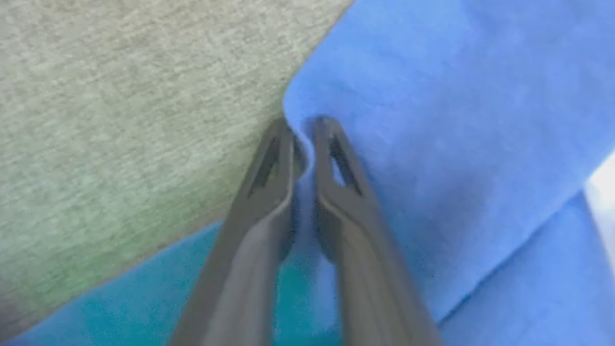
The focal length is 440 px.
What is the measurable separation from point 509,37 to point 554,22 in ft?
0.036

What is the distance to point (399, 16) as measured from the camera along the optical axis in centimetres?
9.6

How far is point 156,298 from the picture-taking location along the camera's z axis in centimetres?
9.5

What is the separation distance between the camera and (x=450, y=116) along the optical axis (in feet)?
0.332

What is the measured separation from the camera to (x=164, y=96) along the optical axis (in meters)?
0.088

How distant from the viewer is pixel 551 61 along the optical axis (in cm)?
10.1

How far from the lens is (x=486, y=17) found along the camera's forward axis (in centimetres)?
10.1

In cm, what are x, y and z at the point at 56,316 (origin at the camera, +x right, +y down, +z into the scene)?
(-5.3, 3.0, 9.4)

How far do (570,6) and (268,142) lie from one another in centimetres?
7.9

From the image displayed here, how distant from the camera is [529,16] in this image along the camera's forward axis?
0.330 ft

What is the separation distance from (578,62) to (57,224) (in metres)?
0.122

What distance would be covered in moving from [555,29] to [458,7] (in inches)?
0.94

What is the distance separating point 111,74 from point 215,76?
0.070ft

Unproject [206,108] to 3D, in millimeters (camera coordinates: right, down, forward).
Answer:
(-21, -14, 90)

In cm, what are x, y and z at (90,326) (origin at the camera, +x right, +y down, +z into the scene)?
(-4.6, 3.2, 9.5)

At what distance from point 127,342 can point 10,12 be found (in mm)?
72

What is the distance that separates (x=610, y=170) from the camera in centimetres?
11.0

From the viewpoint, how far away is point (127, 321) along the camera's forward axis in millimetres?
95
